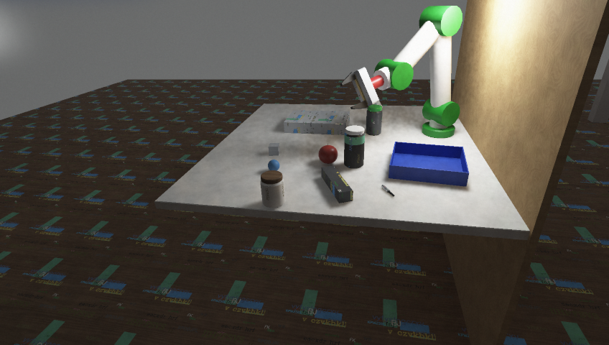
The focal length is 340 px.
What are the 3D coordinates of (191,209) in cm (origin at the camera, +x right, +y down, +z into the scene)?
(-35.3, 11.5, 105.4)

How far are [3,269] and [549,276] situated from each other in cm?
272.4

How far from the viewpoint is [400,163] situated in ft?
4.041

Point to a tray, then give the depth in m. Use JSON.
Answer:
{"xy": [429, 160], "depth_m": 1.243}

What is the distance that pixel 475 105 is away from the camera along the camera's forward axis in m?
1.389

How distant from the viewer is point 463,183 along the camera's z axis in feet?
3.504

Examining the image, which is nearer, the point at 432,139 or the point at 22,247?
the point at 432,139

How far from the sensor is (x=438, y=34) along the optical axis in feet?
4.091

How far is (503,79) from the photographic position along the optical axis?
1.102 metres

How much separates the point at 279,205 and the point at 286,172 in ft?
0.776

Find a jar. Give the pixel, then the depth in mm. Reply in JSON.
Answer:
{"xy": [272, 189], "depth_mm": 967}

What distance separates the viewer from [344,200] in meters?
1.012

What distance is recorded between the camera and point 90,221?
2140 millimetres

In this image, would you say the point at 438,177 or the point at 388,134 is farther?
the point at 388,134

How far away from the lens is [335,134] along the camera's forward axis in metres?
1.529

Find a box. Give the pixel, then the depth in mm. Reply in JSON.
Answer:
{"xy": [317, 122], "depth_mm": 1531}

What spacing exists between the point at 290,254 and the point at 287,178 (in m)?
0.734

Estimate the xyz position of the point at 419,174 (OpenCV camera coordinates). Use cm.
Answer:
(37.3, 0.6, 110.1)

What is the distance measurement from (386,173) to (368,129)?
376 mm

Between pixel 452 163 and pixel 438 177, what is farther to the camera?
pixel 452 163
